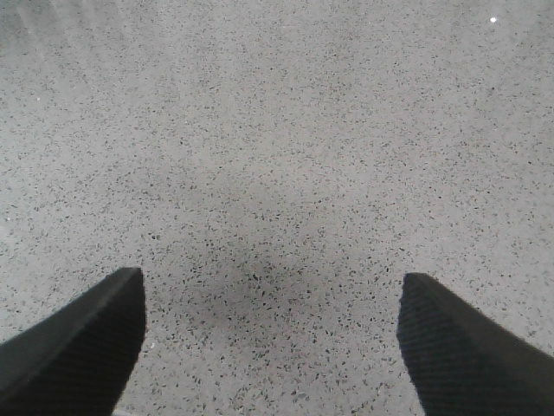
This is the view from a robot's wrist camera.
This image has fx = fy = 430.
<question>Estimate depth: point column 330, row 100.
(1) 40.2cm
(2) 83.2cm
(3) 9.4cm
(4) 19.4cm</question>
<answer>1</answer>
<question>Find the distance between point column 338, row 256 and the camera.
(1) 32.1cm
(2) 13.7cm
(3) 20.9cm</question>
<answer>1</answer>
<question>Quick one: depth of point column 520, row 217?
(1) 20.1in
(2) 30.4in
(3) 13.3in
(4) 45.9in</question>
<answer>3</answer>
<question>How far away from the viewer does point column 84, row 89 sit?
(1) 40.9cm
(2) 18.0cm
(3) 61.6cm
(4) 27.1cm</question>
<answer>1</answer>
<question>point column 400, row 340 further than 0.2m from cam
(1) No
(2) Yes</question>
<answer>1</answer>
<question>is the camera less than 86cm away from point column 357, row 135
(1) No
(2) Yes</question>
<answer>2</answer>
